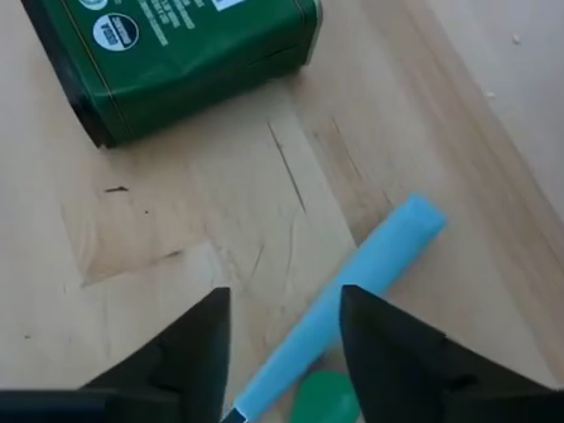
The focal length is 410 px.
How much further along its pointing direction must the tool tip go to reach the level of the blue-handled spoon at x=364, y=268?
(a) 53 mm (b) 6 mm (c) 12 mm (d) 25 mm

(d)

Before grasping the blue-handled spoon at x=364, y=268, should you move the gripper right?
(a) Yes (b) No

(a)

